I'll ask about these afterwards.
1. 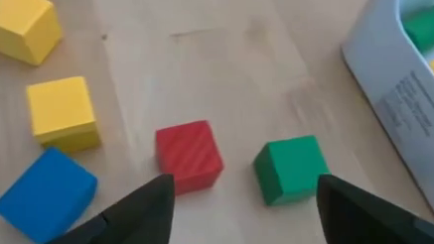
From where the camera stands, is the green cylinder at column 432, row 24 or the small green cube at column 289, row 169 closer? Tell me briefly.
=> Pretty sure it's the small green cube.
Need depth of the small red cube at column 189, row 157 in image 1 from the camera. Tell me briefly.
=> Around 0.163 metres.
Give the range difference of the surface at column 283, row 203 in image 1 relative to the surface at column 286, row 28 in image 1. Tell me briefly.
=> -0.072 metres.
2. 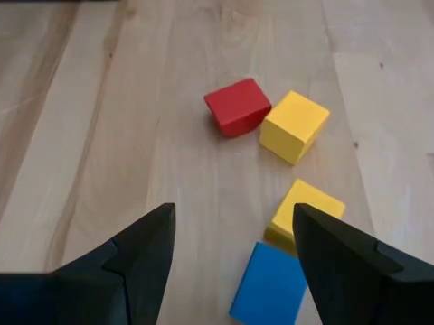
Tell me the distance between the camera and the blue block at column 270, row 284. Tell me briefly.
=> Depth: 0.143 metres.
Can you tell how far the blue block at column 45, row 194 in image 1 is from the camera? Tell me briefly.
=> Looks like 0.150 metres.
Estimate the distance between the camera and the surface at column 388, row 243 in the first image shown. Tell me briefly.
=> Its depth is about 0.067 metres.
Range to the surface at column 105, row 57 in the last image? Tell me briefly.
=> About 0.253 metres.
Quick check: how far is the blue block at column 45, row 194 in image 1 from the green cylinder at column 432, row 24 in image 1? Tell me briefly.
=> 0.284 metres or so.
